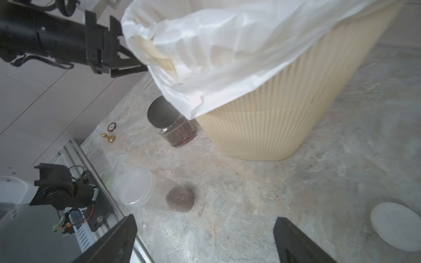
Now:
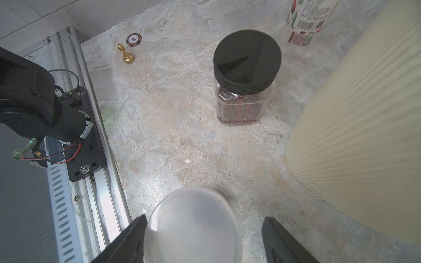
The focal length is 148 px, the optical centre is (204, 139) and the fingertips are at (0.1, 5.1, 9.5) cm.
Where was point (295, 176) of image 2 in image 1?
[225, 154]
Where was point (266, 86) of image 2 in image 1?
[177, 116]
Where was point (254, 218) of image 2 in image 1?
[211, 192]
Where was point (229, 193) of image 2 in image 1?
[192, 186]
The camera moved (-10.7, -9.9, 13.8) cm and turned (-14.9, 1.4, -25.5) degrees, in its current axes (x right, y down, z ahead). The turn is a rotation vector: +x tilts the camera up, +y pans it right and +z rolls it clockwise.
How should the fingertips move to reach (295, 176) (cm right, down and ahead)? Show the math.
Match in image 1: (225, 154)
Lens distortion: small
Corrected for the turn = (225, 154) rotated by (14.9, -1.4, 25.5) degrees = (221, 123)
Parallax in x = 221 − 295 = -74 px
Pixels from centre = 221 − 204 = 17 px
Depth = (focal length × move right − pixels from centre × move ahead) / parallax = (148 × (-10.7) − 17 × 13.8) / (-74) = (-1583.6 − 234.6) / (-74) = -1818.2 / (-74) = 24.6 cm
Right of the camera ≈ 15.2 cm
Down from the camera ≈ 5.7 cm
From the fingertips = (right, down, depth) − fingertips = (15.2, 5.7, 24.6) − (0.1, 5.1, 9.5) = (15.1, 0.6, 15.1) cm
Between the fingers? no
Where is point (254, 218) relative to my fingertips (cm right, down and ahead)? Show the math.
Match in image 1: (211, 192)
Lens distortion: small
Corrected for the turn = (211, 192) rotated by (14.9, -1.4, 25.5) degrees = (193, 150)
Parallax in y = 150 − 218 = -68 px
Pixels from centre = 150 − 139 = 11 px
Depth = (focal length × move down − pixels from centre × move ahead) / parallax = (148 × (-9.9) − 11 × 13.8) / (-68) = (-1465.2 − 151.8) / (-68) = -1617 / (-68) = 23.8 cm
Right of the camera ≈ 8.2 cm
Down from the camera ≈ 11.9 cm
From the fingertips = (right, down, depth) − fingertips = (8.2, 11.9, 23.8) − (0.1, 5.1, 9.5) = (8.1, 6.8, 14.3) cm
Between the fingers? no
